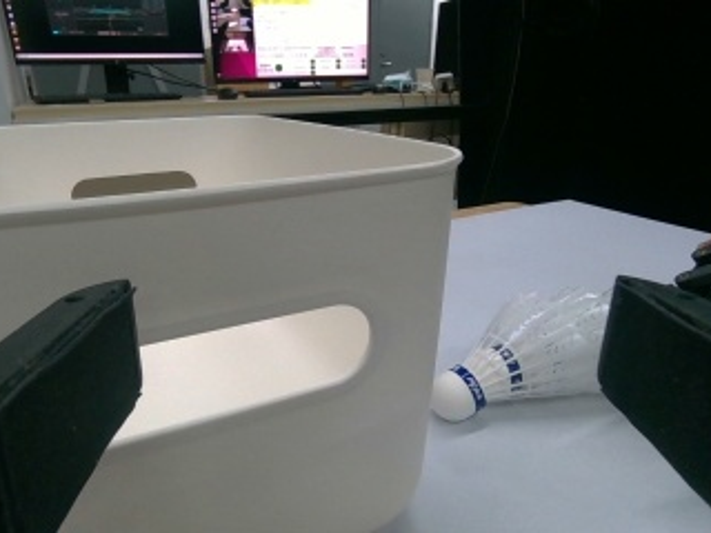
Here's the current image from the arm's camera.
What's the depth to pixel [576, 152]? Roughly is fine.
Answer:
146 cm
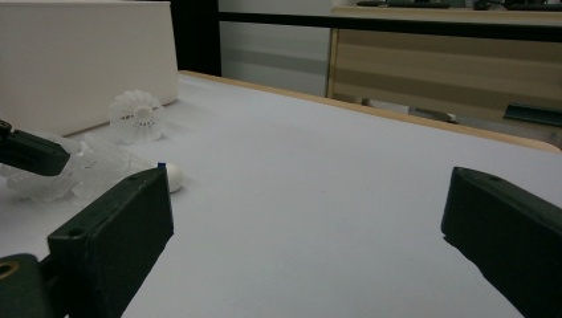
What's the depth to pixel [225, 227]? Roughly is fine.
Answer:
22 cm
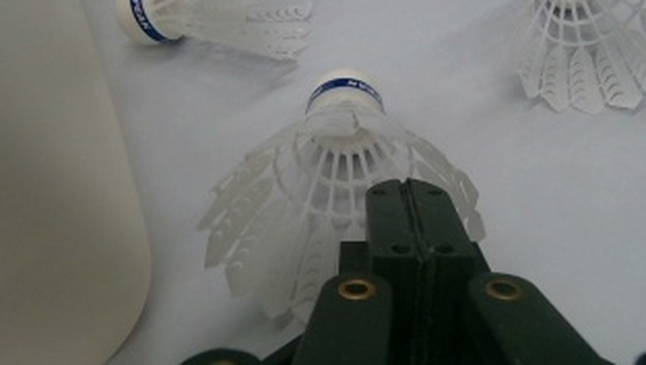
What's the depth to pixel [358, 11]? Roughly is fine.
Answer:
21 cm
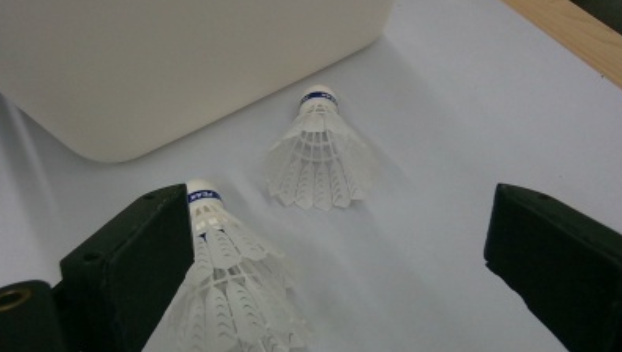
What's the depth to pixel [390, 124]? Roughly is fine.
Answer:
24 cm
